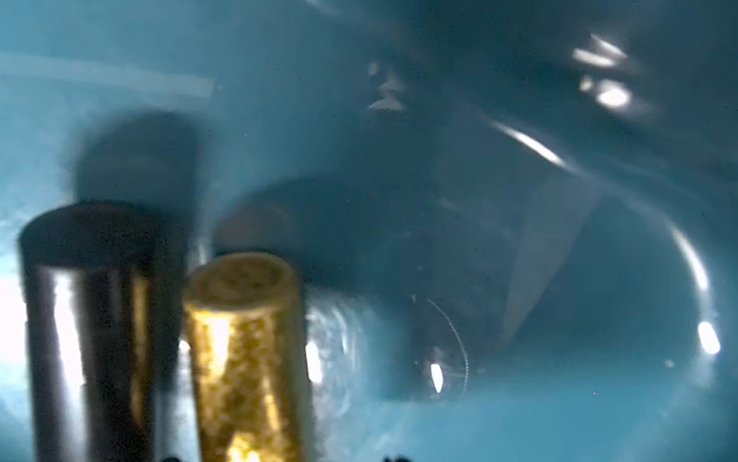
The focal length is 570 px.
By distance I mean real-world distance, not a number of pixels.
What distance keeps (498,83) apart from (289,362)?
48 millimetres

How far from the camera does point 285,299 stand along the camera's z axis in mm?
82

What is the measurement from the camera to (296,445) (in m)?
0.092

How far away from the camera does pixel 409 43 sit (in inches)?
3.12

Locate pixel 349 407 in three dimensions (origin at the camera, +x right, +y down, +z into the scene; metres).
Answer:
(-0.004, 0.029, 0.108)

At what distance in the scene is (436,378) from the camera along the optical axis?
10.7 centimetres

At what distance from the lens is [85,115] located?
0.080m

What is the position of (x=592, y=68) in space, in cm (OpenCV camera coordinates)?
(3.1, -2.2, 8.5)

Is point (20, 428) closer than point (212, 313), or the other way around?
point (212, 313)

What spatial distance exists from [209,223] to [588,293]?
63 millimetres

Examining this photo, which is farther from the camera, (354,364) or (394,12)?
(354,364)

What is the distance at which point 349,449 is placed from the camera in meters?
0.112

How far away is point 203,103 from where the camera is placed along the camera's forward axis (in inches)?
3.18

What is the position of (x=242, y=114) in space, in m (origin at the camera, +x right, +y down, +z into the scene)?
(-0.019, -0.016, 0.082)

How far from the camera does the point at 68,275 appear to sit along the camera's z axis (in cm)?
7.2

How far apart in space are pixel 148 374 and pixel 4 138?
0.040 metres

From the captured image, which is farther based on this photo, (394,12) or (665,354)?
(665,354)

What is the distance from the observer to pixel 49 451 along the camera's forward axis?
0.278 ft
